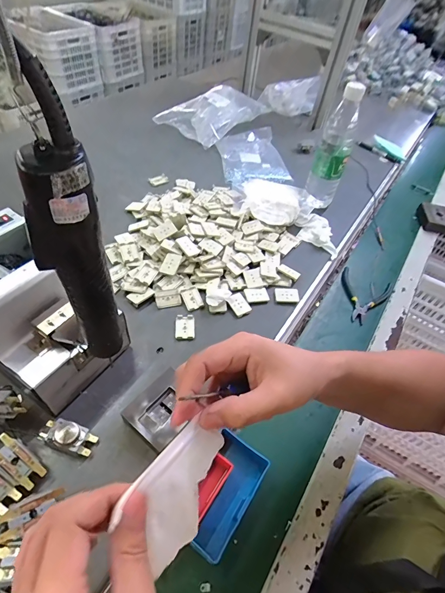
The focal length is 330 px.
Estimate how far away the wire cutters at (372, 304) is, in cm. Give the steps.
Edges: (341, 275), (390, 294)
Real size: about 9.8 cm
Apparent size = sqrt((390 - 341)^2 + (294 - 275)^2) = 53 px
Distance = focal length * real size / apparent size = 330 * 9.8 / 53 = 61.0 cm
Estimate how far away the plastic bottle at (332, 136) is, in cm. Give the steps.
Edges: (361, 83), (318, 207)
Real size: about 26.2 cm
Apparent size = sqrt((361 - 318)^2 + (207 - 83)^2) = 131 px
Distance = focal length * real size / apparent size = 330 * 26.2 / 131 = 66.0 cm
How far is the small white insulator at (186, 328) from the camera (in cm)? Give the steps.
Edges: (184, 315), (184, 340)
Real size: about 3.7 cm
Apparent size = 340 - 315 = 25 px
Distance = focal length * real size / apparent size = 330 * 3.7 / 25 = 48.8 cm
